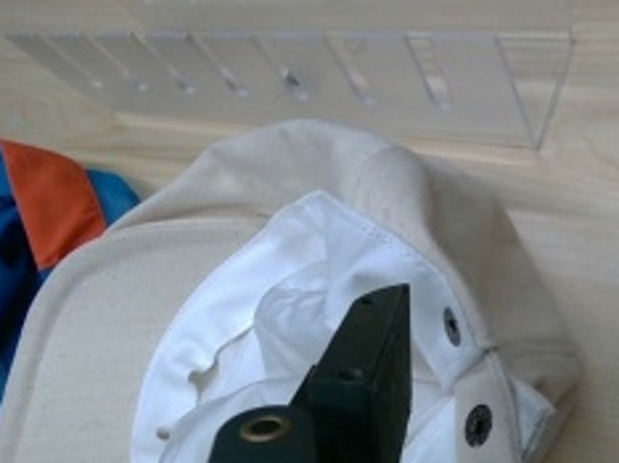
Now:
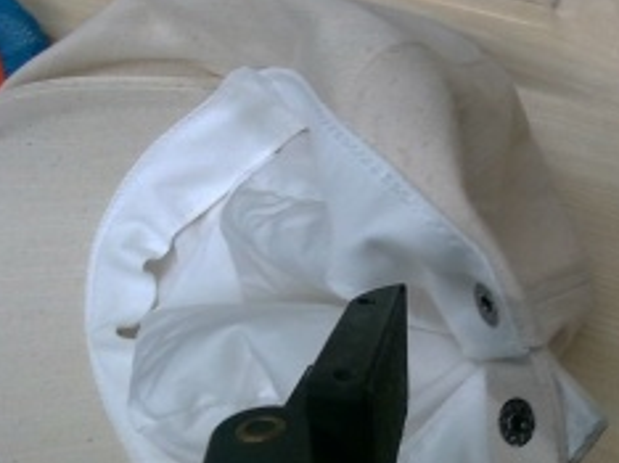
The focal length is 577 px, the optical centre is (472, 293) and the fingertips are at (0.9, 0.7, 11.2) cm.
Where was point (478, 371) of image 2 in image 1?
[452, 398]
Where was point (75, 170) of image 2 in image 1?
[146, 298]
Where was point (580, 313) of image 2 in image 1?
[563, 376]
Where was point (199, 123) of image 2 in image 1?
[249, 254]
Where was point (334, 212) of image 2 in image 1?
[330, 267]
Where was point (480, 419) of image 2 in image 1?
[450, 436]
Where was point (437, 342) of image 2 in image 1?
[425, 388]
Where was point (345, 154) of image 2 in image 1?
[344, 225]
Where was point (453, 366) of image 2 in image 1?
[434, 402]
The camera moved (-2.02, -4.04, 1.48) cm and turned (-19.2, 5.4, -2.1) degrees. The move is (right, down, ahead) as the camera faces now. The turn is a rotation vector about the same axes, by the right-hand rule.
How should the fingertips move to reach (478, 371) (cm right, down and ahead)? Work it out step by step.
Same point in image 1: (452, 398)
Lens distortion: small
Corrected for the turn = (452, 398) rotated by (19.2, -5.4, 2.1) degrees = (397, 201)
Shift in y = 201 − 371 = -170 px
Pixels from centre = 201 − 293 = -92 px
Depth = (focal length × move down − pixels from centre × move ahead) ÷ shift = (577 × (-4.04) − (-92) × 1.48) ÷ (-170) = (-2331.08 − (-136.16)) ÷ (-170) = -2194.92 ÷ (-170) = 12.9 cm
Right of the camera = (x − centre x) × depth ÷ focal length = (478 − 472) × 12.9 ÷ 577 = 0.1 cm
Down from the camera = (y − centre y) × depth ÷ focal length = (371 − 293) × 12.9 ÷ 577 = 1.7 cm
From the fingertips = (right, down, depth) − fingertips = (0.1, 1.7, 12.9) − (0.9, 0.7, 11.2) = (-0.8, 1.0, 1.7) cm
Between the fingers? maybe
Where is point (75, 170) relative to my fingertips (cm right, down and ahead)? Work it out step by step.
Same point in image 1: (146, 298)
Lens distortion: small
Corrected for the turn = (146, 298) rotated by (19.2, -5.4, 2.1) degrees = (50, 76)
Shift in y = 76 − 170 = -94 px
Pixels from centre = 76 − 293 = -217 px
Depth = (focal length × move down − pixels from centre × move ahead) ÷ shift = (577 × (-4.04) − (-217) × 1.48) ÷ (-94) = (-2331.08 − (-321.16)) ÷ (-94) = -2009.92 ÷ (-94) = 21.4 cm
Right of the camera ≈ -14.9 cm
Down from the camera ≈ -4.6 cm
From the fingertips = (right, down, depth) − fingertips = (-14.9, -4.6, 21.4) − (0.9, 0.7, 11.2) = (-15.8, -5.3, 10.2) cm
Between the fingers? no
